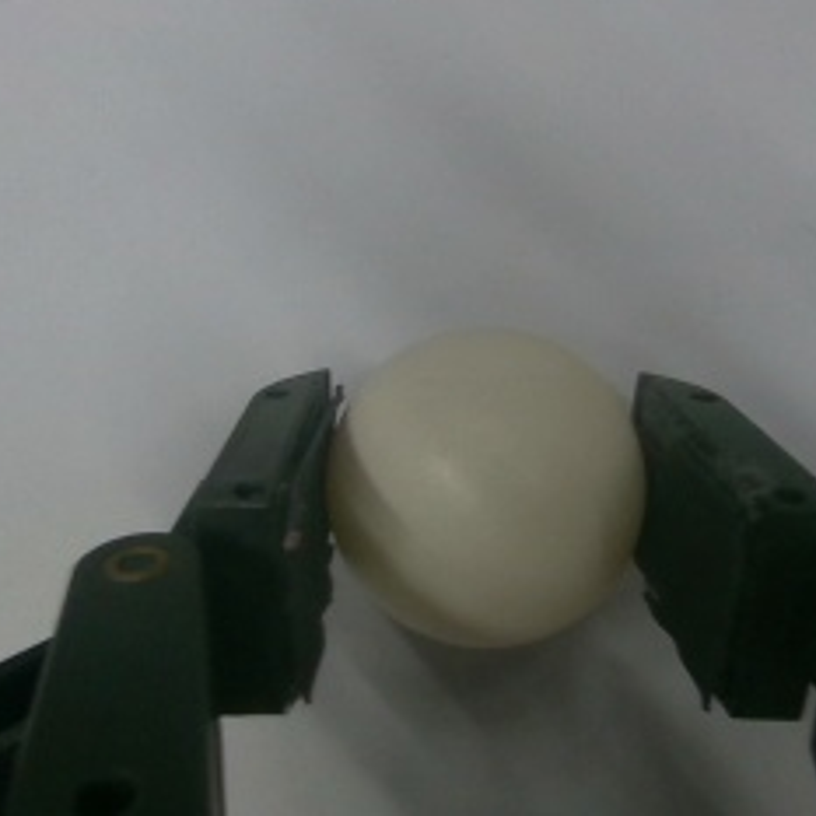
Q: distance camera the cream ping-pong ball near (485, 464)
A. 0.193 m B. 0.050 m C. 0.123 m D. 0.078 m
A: D
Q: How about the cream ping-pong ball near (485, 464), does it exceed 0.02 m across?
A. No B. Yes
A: B
